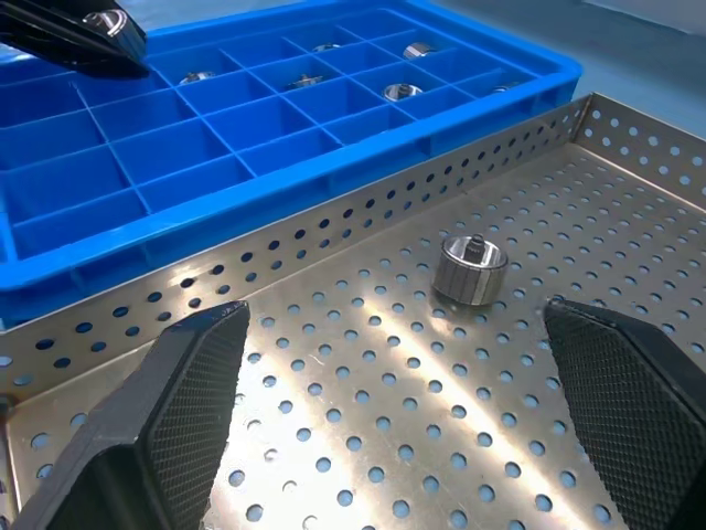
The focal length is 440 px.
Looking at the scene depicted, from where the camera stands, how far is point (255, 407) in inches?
7.82

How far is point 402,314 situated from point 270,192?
0.095m

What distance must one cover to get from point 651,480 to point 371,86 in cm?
34.4

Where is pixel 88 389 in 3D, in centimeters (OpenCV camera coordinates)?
(-12.0, 5.9, 20.2)

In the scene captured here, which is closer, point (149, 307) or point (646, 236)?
point (149, 307)

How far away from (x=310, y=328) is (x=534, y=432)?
0.117 m

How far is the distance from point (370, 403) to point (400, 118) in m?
0.203

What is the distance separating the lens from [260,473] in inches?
7.06

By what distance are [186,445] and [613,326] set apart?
0.076 m

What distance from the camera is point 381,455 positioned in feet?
0.607

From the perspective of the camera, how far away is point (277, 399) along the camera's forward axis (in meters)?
0.202

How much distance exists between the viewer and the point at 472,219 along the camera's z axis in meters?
0.295

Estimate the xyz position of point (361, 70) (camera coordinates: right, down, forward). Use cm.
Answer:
(1.6, -18.1, 40.6)

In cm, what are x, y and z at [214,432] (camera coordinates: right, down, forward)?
(-2.3, 3.0, 7.7)

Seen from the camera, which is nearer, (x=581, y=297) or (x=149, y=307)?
(x=149, y=307)

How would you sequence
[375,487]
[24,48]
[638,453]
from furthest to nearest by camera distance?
[24,48] → [375,487] → [638,453]

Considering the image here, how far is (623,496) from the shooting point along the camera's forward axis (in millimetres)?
72

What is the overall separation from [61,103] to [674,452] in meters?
0.398

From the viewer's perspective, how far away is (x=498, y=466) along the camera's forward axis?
0.598 feet

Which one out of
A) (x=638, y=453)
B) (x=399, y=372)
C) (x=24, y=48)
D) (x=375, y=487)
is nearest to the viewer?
(x=638, y=453)

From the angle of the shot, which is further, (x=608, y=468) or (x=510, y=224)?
(x=510, y=224)

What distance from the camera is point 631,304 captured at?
24.5 centimetres

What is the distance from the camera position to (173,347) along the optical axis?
72 millimetres
